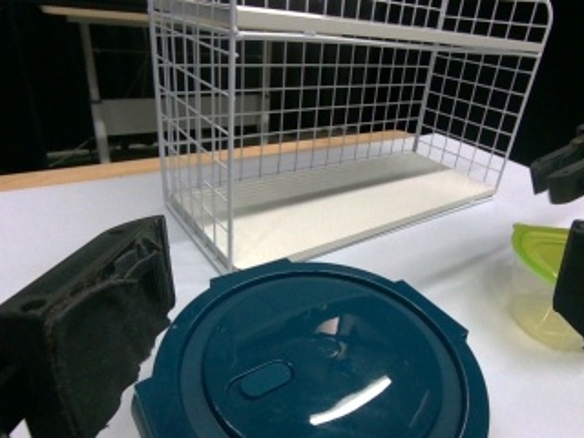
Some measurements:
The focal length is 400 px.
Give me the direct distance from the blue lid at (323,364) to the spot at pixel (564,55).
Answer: Roughly 123.2 cm
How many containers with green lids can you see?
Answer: There is one container with a green lid.
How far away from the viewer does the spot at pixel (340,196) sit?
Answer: Roughly 45.9 cm
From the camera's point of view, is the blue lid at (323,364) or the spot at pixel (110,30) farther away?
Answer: The spot at pixel (110,30)
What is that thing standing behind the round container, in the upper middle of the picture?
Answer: It is a white wire rack with flat shelves.
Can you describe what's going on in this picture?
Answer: A container with a dark blue lid sits in front on a white surface, between black gripper parts. Behind it is a white wire rack with solid shelves, and a clear container with a green lid stands at the right. The background is mostly dark.
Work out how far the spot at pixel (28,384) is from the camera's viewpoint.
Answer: Roughly 5.8 cm
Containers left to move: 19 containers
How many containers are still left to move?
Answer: There are 19 containers left to move.
